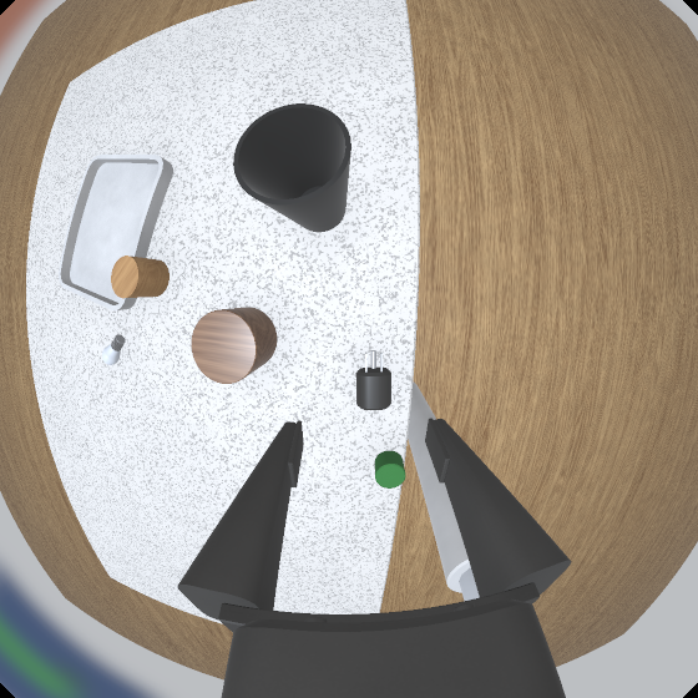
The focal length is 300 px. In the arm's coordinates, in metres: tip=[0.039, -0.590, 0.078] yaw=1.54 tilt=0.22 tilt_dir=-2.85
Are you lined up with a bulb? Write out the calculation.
Bulb: at (114, 350)
Spot straight below the gripper: (365, 378)
Error right in the image ≈ -0.274 m
Error up in the image ≈ 0.019 m
Image right, in the arm's axes = (cos(yaw), sin(yaw)) = (cos(1.54), sin(1.54)) = (0.031, 1.000)
Image up, in the arm's axes = (-sin(yaw), cos(yaw)) = (-1.000, 0.031)
Move = error right * image right + error up * image up = -0.274 * (0.031, 1.000) + 0.019 * (-1.000, 0.031) = (-0.027, -0.273) m
Target = tip + move = (0.039, -0.590) + (-0.027, -0.273) = (0.012, -0.863) m
Distance to move = sqrt((-0.027)^2 + (-0.273)^2) = 0.274 m
Lined up (within 0.02 m)? 0.274 >= 0.02, so no
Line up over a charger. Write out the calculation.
Charger: at (374, 385)
Spot straight below the gripper: (365, 378)
Error right in the image ≈ 0.008 m
Error up in the image ≈ -0.007 m
Image right, in the arm's axes = (cos(yaw), sin(yaw)) = (cos(1.54), sin(1.54)) = (0.031, 1.000)
Image up, in the arm's axes = (-sin(yaw), cos(yaw)) = (-1.000, 0.031)
Move = error right * image right + error up * image up = 0.008 * (0.031, 1.000) + (-0.007) * (-1.000, 0.031) = (0.007, 0.008) m
Target = tip + move = (0.039, -0.590) + (0.007, 0.008) = (0.046, -0.582) m
Distance to move = sqrt(0.007^2 + 0.008^2) = 0.011 m
Lined up to begin with (within 0.02 m)? 0.011 < 0.02, so yes
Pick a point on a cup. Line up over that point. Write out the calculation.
Cup: at (297, 163)
Spot straight below the gripper: (365, 378)
Error right in the image ≈ -0.049 m
Error up in the image ≈ 0.168 m
Image right, in the arm's axes = (cos(yaw), sin(yaw)) = (cos(1.54), sin(1.54)) = (0.031, 1.000)
Image up, in the arm's axes = (-sin(yaw), cos(yaw)) = (-1.000, 0.031)
Move = error right * image right + error up * image up = -0.049 * (0.031, 1.000) + 0.168 * (-1.000, 0.031) = (-0.170, -0.044) m
Target = tip + move = (0.039, -0.590) + (-0.170, -0.044) = (-0.131, -0.634) m
Distance to move = sqrt((-0.170)^2 + (-0.044)^2) = 0.176 m
Lined up to begin with (within 0.02 m)? 0.176 >= 0.02, so no
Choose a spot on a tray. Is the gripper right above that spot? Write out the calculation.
Tray: at (112, 222)
Spot straight below the gripper: (365, 378)
Error right in the image ≈ -0.288 m
Error up in the image ≈ 0.168 m
Image right, in the arm's axes = (cos(yaw), sin(yaw)) = (cos(1.54), sin(1.54)) = (0.031, 1.000)
Image up, in the arm's axes = (-sin(yaw), cos(yaw)) = (-1.000, 0.031)
Move = error right * image right + error up * image up = -0.288 * (0.031, 1.000) + 0.168 * (-1.000, 0.031) = (-0.177, -0.283) m
Target = tip + move = (0.039, -0.590) + (-0.177, -0.283) = (-0.138, -0.873) m
Distance to move = sqrt((-0.177)^2 + (-0.283)^2) = 0.334 m
Lined up (within 0.02 m)? 0.334 >= 0.02, so no
